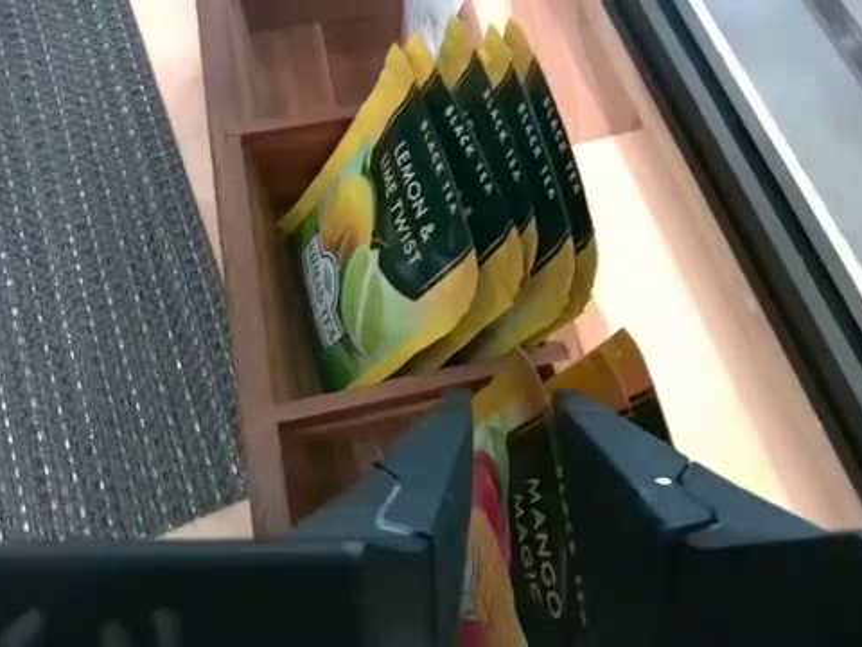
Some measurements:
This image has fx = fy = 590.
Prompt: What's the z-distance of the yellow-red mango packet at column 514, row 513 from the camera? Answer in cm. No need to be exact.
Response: 11

